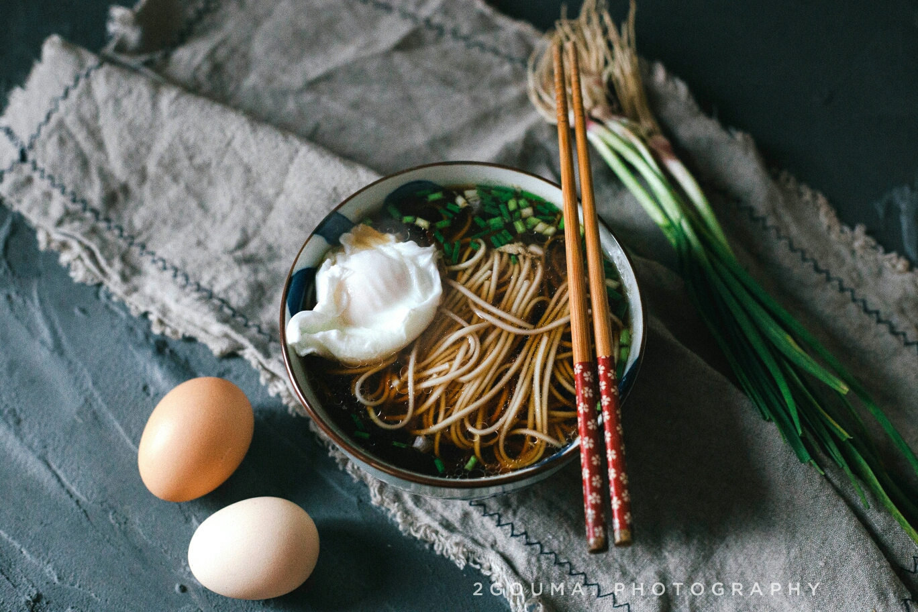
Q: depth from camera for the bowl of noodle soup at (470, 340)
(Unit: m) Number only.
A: 0.335
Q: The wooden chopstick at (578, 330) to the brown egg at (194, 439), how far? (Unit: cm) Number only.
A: 16.9
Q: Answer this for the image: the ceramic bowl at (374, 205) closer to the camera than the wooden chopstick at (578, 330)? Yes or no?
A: No
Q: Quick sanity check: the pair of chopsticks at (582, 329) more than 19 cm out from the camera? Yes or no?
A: Yes
